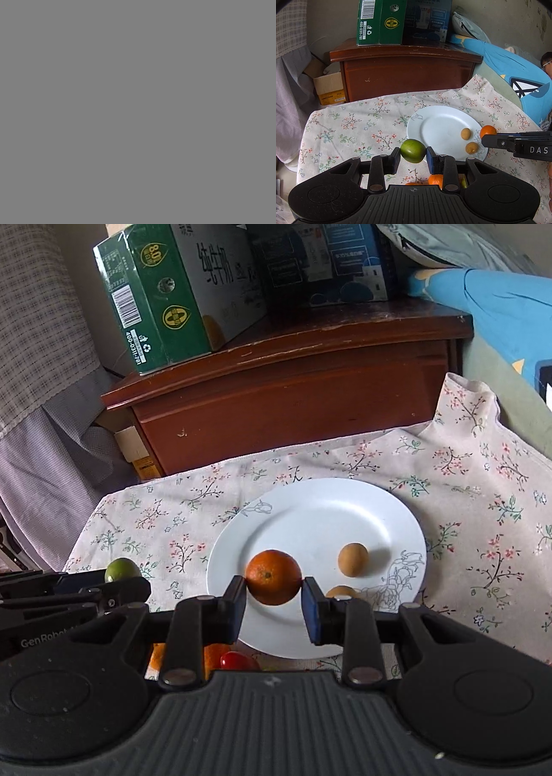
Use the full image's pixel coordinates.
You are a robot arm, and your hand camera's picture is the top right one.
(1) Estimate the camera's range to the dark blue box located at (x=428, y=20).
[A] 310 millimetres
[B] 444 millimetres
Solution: [B] 444 millimetres
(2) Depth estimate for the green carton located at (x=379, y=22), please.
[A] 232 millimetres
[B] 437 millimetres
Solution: [A] 232 millimetres
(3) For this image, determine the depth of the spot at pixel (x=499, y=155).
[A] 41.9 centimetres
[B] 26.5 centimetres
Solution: [B] 26.5 centimetres
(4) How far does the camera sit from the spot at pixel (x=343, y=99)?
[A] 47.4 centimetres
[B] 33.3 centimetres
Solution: [A] 47.4 centimetres
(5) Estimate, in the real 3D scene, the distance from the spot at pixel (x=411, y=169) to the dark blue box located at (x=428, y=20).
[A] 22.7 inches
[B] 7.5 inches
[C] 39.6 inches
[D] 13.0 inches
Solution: [A] 22.7 inches
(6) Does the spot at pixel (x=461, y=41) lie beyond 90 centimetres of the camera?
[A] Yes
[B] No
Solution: [B] No
